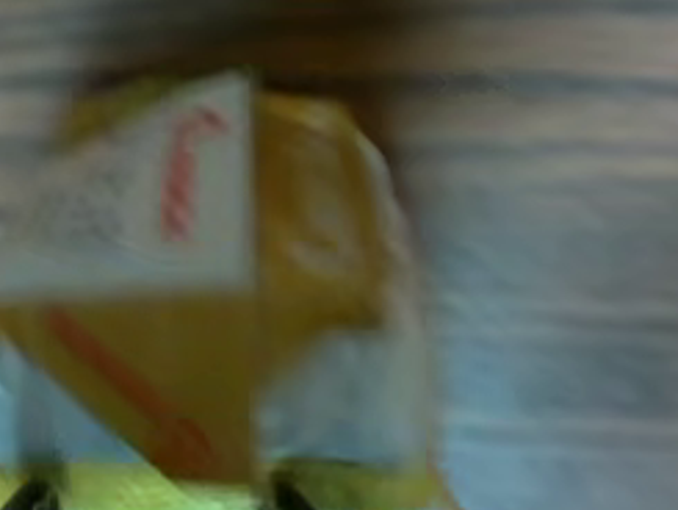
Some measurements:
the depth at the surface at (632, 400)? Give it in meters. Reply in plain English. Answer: The surface at (632, 400) is at a depth of 0.139 m.
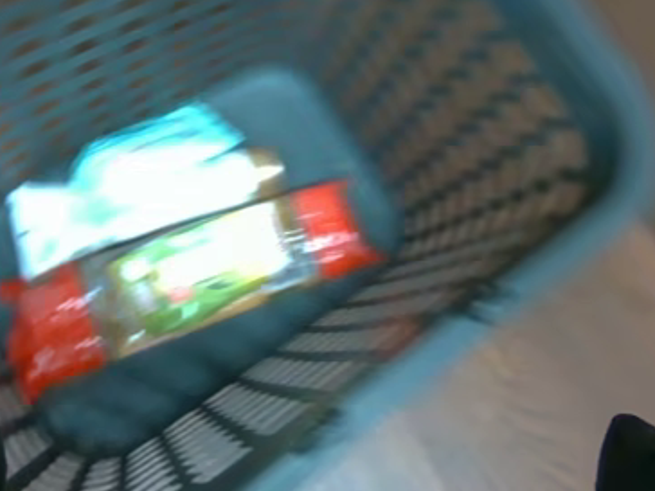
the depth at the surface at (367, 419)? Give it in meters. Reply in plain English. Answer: The surface at (367, 419) is at a depth of 0.260 m.
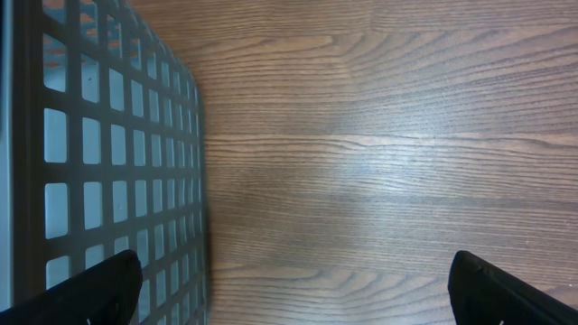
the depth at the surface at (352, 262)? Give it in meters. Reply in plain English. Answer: The surface at (352, 262) is at a depth of 0.348 m.
